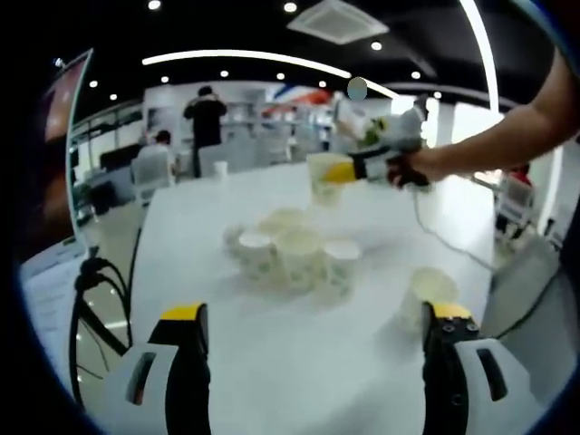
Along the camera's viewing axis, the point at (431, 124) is 393.6 cm out.
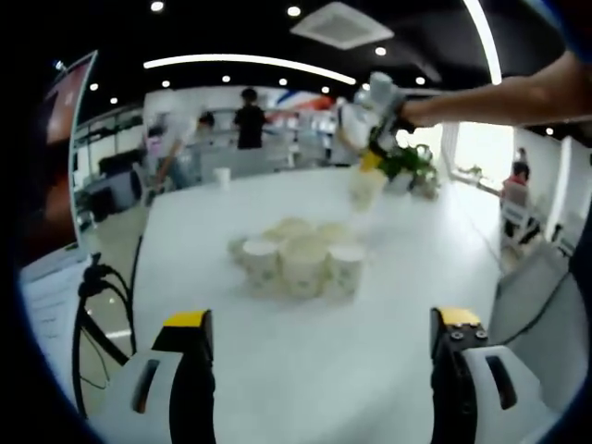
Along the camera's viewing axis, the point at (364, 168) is 38.4 cm out.
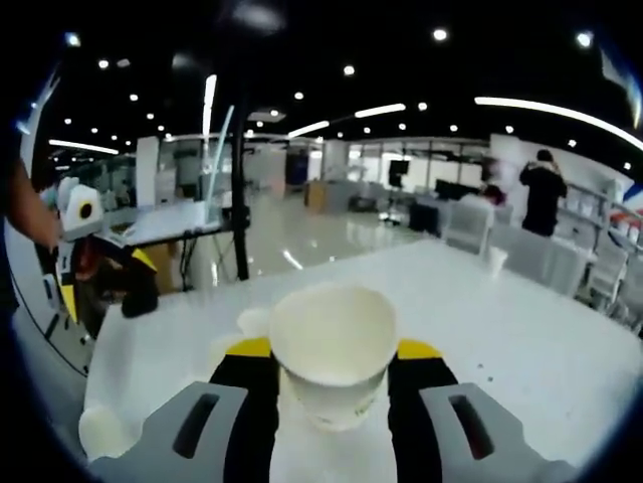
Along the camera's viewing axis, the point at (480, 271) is 62.0 cm out.
